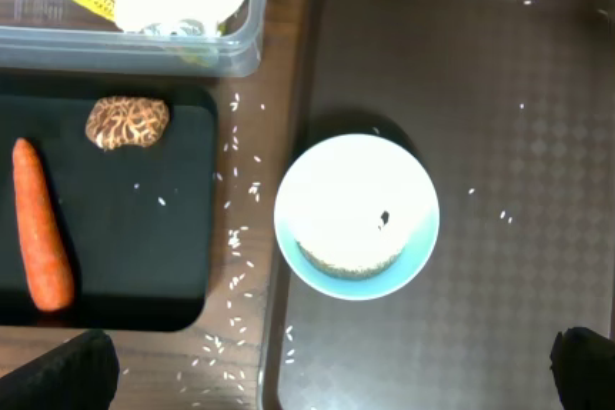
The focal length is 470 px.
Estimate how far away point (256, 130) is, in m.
0.39
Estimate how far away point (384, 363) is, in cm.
37.6
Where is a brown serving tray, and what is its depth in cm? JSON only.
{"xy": [465, 62], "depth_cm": 39.7}
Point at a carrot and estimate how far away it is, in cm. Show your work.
Pixel: (50, 280)
Opposite edges: (15, 143), (57, 309)
Size in the image = sqrt((57 - 15)**2 + (309 - 143)**2) = 171 px
Actual size ~ 13.3 cm
Depth = focal length * actual size / size in the image = 470 * 13.3 / 171 = 36.6 cm
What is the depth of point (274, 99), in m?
0.39
